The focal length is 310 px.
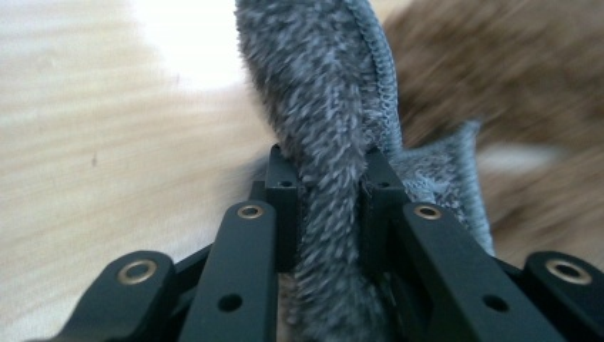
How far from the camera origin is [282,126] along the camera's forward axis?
0.311ft

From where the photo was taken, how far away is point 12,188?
15.4 cm

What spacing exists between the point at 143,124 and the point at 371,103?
148mm

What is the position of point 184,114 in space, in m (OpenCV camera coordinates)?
(-0.076, -0.036, 0.199)

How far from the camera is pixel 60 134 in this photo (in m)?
0.176

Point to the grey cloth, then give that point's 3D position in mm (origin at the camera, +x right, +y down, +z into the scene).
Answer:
[328, 143], at (8, -8, 90)

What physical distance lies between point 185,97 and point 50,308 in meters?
0.136

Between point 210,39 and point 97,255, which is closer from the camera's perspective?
point 97,255

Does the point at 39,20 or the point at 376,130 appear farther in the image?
the point at 39,20

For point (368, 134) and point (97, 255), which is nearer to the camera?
point (368, 134)

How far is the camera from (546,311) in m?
0.057

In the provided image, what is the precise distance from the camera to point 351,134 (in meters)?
0.091

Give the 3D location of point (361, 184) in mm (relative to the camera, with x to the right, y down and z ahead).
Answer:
(17, 4, 89)

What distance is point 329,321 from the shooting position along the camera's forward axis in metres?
0.084

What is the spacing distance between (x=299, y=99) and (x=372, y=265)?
5.2 cm

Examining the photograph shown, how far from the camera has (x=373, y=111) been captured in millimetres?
105

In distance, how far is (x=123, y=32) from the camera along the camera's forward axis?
235 millimetres

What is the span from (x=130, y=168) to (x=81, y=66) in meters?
0.095
